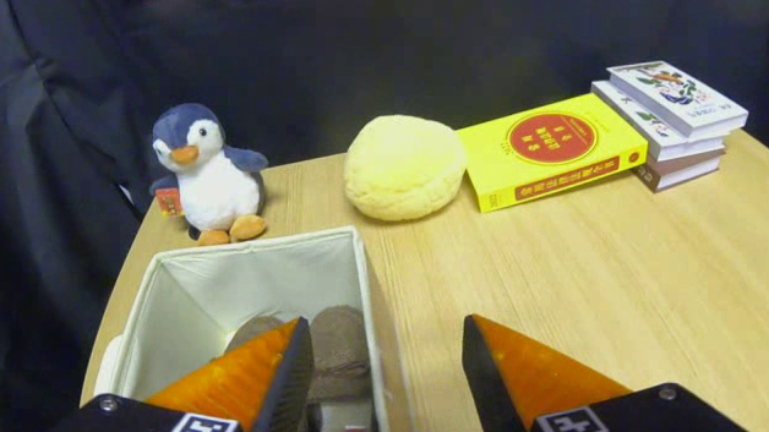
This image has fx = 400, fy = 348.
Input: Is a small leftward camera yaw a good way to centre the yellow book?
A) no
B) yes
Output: A
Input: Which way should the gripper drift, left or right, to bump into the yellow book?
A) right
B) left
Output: A
